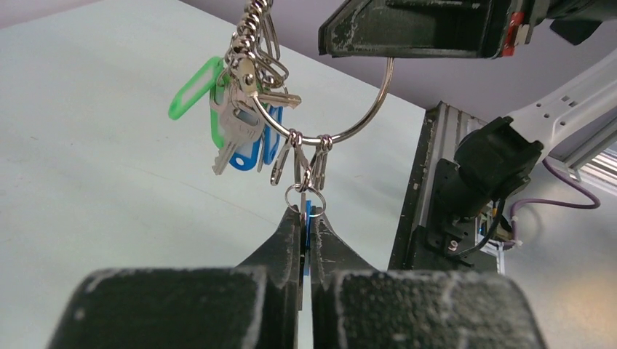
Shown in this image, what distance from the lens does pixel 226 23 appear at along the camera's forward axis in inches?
27.77

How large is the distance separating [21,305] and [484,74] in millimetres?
775

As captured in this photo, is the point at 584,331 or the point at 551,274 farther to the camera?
the point at 551,274

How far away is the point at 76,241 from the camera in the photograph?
0.318m

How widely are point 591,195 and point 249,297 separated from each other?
79.1 cm

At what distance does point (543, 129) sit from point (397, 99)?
13.23 inches

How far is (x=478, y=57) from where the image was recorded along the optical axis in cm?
15.9

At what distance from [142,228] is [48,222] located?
0.091 metres

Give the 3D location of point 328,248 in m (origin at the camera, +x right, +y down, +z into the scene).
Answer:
(0.005, 0.022, 0.093)

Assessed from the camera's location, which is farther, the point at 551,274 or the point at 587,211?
the point at 587,211

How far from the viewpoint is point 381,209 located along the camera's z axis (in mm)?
455

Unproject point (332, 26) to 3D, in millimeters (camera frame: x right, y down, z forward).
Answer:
(10, -70, 147)

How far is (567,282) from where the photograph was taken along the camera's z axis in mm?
447

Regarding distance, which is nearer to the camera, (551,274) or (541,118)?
(541,118)

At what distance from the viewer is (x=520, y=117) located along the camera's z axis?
0.380 metres

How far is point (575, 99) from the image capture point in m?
0.363

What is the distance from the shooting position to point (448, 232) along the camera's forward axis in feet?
1.426
